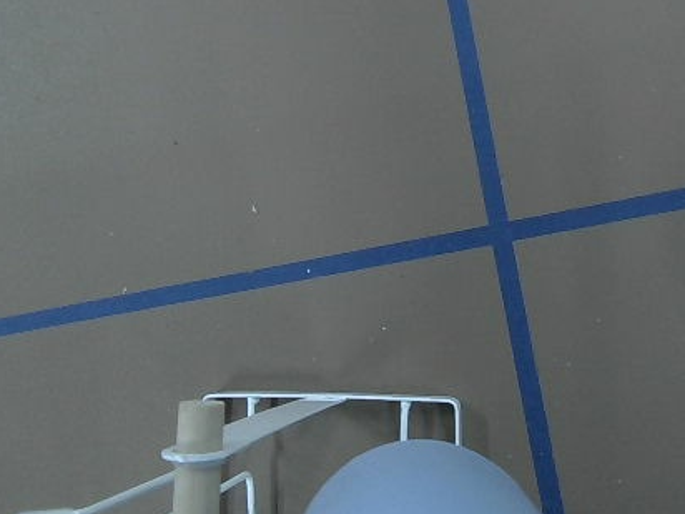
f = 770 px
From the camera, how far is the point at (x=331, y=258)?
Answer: 39.6 cm, roughly.
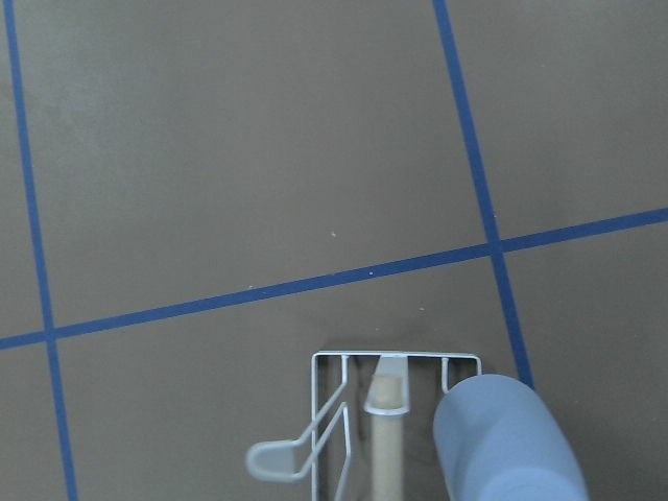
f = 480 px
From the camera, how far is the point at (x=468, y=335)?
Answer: 38.3 cm, roughly.
